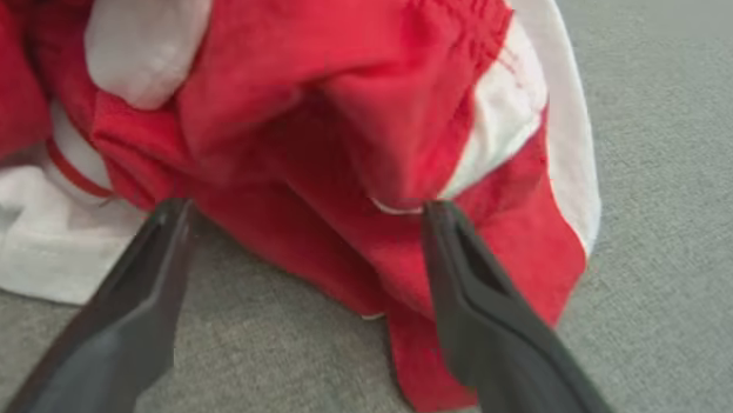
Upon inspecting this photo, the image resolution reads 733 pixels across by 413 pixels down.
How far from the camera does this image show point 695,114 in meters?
0.320

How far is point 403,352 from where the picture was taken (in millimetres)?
146

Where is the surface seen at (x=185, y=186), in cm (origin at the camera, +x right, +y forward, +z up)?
(-3.7, 11.3, 0.4)

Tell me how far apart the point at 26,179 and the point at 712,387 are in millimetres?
200

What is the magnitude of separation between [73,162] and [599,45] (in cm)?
29.6

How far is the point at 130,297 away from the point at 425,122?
54mm

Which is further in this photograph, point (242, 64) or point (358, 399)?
point (358, 399)

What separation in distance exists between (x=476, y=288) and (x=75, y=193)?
9.0cm

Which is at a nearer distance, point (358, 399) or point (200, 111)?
point (200, 111)

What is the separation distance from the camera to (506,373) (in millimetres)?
77

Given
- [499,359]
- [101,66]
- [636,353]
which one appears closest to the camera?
[499,359]

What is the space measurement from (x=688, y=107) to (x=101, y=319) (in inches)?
12.93

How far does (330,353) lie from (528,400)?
0.080m

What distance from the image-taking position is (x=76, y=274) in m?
0.127

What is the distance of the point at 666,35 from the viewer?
381 mm

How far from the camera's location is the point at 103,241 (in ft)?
0.417

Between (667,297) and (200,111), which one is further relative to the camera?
(667,297)

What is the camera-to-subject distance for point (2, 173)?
0.114 m

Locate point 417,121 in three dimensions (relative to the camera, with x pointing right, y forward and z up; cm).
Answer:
(0.8, 9.1, 1.3)

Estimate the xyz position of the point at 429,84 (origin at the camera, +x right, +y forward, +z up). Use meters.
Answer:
(0.010, 0.091, 0.019)

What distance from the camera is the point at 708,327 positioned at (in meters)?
0.207

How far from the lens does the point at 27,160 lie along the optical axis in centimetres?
11.8

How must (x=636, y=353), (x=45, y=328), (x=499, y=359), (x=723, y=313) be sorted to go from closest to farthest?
(x=499, y=359), (x=45, y=328), (x=636, y=353), (x=723, y=313)
